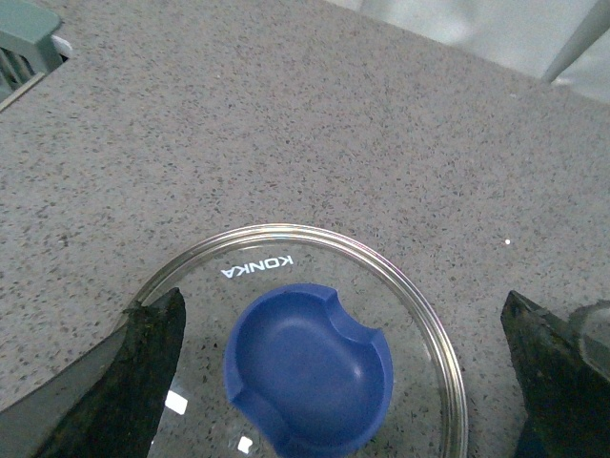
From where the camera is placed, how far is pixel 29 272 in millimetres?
183

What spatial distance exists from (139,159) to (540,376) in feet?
0.736

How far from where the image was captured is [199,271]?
194 millimetres

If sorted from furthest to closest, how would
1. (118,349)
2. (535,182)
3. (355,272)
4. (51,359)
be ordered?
(535,182) → (355,272) → (51,359) → (118,349)

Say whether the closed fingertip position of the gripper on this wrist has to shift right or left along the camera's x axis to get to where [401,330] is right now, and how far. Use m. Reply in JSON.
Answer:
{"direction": "right", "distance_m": 0.040}

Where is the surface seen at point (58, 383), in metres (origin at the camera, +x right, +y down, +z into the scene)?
(-0.043, 0.026, 0.066)

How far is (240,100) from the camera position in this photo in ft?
0.887

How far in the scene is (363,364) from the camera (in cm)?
13.1

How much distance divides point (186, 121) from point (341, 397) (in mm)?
201

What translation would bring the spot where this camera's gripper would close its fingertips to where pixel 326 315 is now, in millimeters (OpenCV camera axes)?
(-3, 10, 34)

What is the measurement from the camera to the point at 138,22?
11.87 inches

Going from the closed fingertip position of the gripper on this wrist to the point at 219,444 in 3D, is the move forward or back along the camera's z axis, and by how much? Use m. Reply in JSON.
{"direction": "forward", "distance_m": 0.054}

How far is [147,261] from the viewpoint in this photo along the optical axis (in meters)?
0.194

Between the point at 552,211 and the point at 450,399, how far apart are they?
164 millimetres

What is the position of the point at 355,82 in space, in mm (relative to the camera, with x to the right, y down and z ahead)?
(40, -122, 304)

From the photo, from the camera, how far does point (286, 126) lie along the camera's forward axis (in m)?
0.264

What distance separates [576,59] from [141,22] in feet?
1.227

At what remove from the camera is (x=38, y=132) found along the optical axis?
0.752 ft

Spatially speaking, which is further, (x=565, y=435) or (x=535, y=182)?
(x=535, y=182)

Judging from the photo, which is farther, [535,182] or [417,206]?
[535,182]

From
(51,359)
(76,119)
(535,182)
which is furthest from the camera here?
(535,182)

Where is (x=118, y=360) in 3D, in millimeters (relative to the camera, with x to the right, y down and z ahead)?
(-35, 23, 71)

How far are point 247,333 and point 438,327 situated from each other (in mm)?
114

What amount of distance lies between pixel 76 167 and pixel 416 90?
0.256 m

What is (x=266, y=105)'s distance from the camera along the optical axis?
272 millimetres

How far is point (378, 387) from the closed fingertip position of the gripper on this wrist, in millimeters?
41
